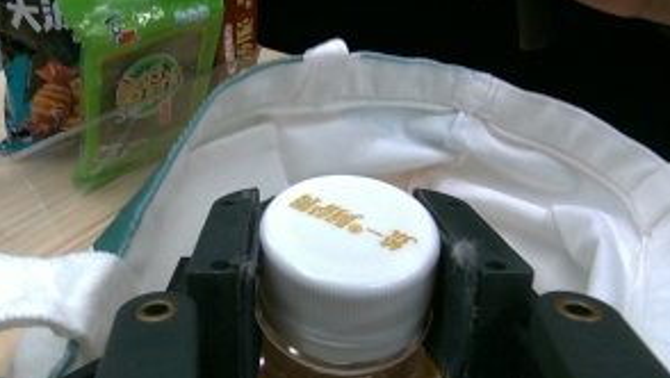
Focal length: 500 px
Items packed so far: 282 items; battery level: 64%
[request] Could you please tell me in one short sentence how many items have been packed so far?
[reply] So far, 282 items have been packed.
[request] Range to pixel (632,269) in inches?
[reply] 9.3 in
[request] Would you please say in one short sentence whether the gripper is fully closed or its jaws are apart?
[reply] The gripper is partly open, with its jaws apart on either side of the bottle cap.
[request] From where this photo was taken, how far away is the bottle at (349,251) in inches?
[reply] 3.1 in
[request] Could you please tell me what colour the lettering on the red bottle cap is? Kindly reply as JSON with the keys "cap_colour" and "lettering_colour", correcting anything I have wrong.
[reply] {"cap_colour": "white", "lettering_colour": "gold"}
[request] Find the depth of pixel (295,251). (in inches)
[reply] 3.1 in
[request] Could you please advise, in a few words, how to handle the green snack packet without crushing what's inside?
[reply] Hold it gently by its edge.
